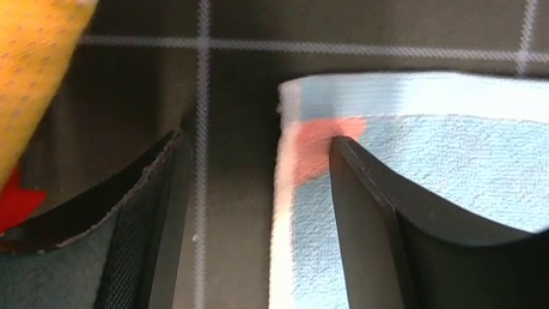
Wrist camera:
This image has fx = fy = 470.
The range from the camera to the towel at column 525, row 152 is sixteen centimetres.
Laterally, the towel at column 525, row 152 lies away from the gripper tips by nine centimetres to the right.
